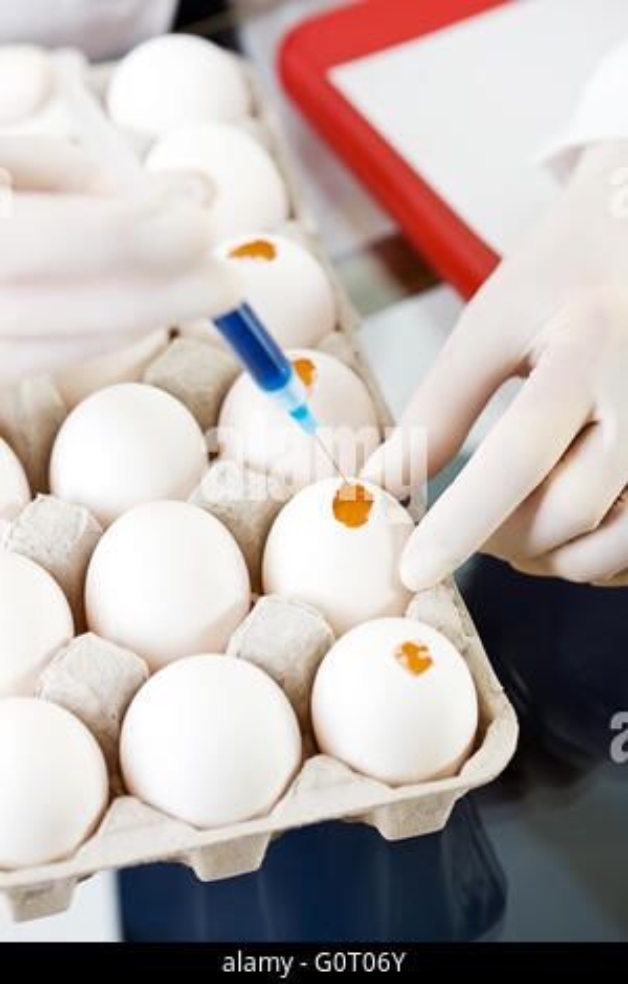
longest extent of the syringe at <229, 323>:
0.13 m
the egg with orange mark at <396, 702> grasp width:
0.04 m
object width the white egg at <210, 742>:
0.04 m
the white egg at <210, 742> distance from viewpoint:
0.44 m
